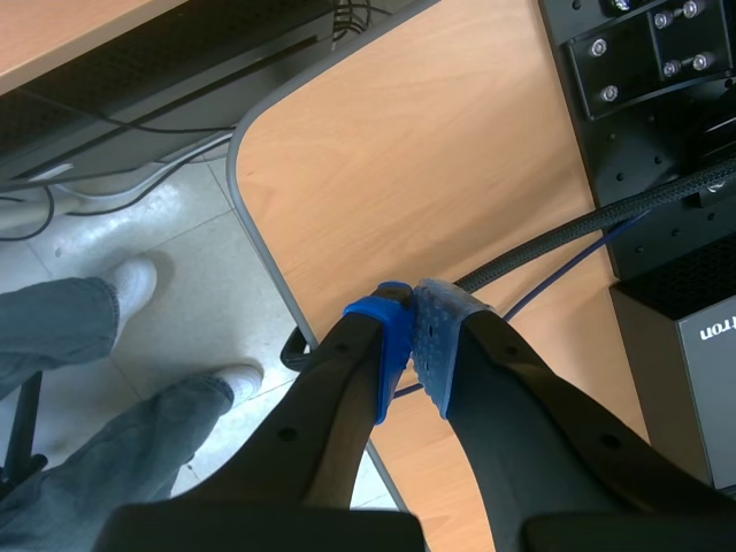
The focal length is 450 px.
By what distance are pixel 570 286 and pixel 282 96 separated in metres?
0.259

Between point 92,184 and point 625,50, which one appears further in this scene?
point 92,184

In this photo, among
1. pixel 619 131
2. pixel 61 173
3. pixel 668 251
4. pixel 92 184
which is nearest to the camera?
pixel 619 131

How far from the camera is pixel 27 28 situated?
28.4 centimetres

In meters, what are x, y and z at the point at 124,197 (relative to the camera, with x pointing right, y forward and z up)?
(-0.538, 0.978, 0.191)

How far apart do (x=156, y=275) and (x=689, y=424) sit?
1.021m

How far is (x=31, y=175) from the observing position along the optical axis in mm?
557

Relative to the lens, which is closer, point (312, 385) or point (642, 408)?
point (312, 385)

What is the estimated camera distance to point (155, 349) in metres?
1.088

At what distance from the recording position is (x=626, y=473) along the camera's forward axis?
0.061 meters

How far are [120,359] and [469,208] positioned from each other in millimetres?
1046

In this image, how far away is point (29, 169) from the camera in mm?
521

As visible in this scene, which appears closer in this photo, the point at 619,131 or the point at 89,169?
the point at 619,131

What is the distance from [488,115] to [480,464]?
27.3 centimetres

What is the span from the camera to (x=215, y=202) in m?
1.002

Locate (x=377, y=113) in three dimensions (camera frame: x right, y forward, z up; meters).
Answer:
(0.004, 0.307, 0.117)

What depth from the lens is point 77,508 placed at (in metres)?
0.634

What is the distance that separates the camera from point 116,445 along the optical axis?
727 mm

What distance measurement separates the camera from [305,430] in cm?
7.0

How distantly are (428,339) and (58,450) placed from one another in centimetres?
138.8

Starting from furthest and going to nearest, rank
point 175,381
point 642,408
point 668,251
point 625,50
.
point 175,381 > point 642,408 > point 668,251 > point 625,50

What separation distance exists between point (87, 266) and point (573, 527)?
1175 mm

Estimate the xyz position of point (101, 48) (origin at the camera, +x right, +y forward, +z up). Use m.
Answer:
(-0.241, 0.400, 0.212)
